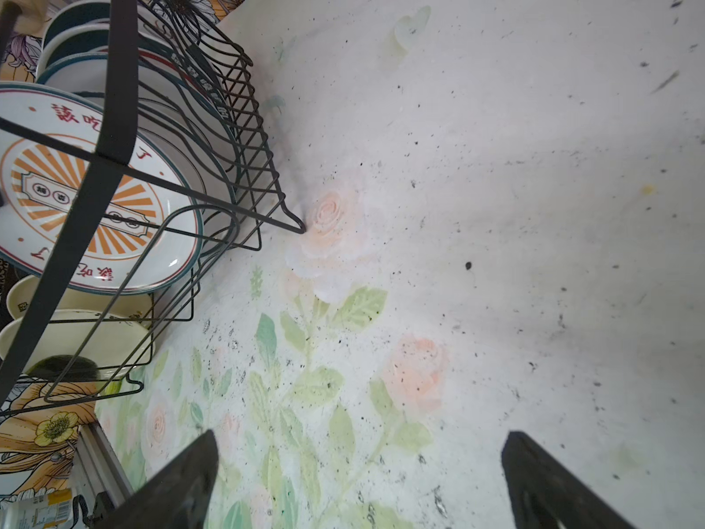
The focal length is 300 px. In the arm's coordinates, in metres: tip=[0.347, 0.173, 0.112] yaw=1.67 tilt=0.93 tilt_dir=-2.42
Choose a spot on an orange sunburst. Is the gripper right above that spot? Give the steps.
Orange sunburst: pixel (38, 183)
Spot straight below the gripper: (464, 407)
Error right in the picture: about -0.285 m
Error up in the picture: about 0.161 m
Picture right, in the arm's axes = (cos(yaw), sin(yaw)) = (cos(1.67), sin(1.67)) = (-0.099, 0.995)
Picture up, in the arm's axes = (-sin(yaw), cos(yaw)) = (-0.995, -0.099)
Move = error right * picture right + error up * picture up = -0.285 * (-0.099, 0.995) + 0.161 * (-0.995, -0.099) = (-0.132, -0.300) m
Target = tip + move = (0.347, 0.173) + (-0.132, -0.300) = (0.215, -0.127) m
Distance to move = sqrt((-0.132)^2 + (-0.300)^2) = 0.328 m
Lined up (within 0.02 m)? 0.328 >= 0.02, so no
